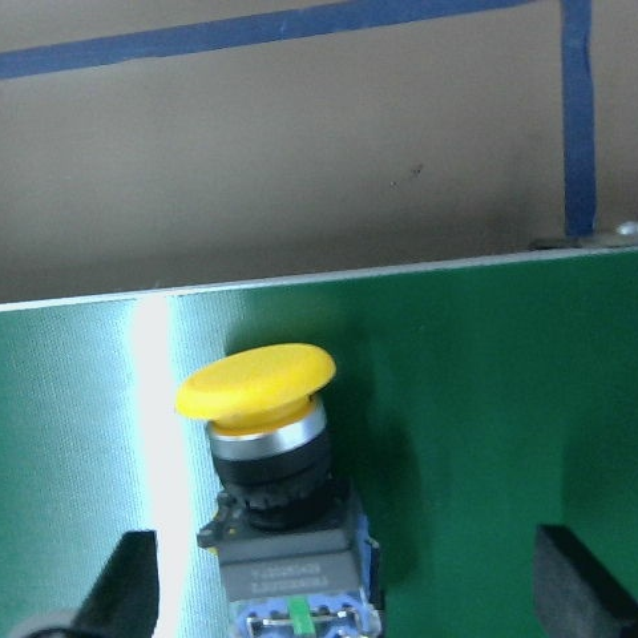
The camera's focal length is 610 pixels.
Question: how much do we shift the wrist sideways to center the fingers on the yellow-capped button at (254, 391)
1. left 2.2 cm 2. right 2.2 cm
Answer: 1

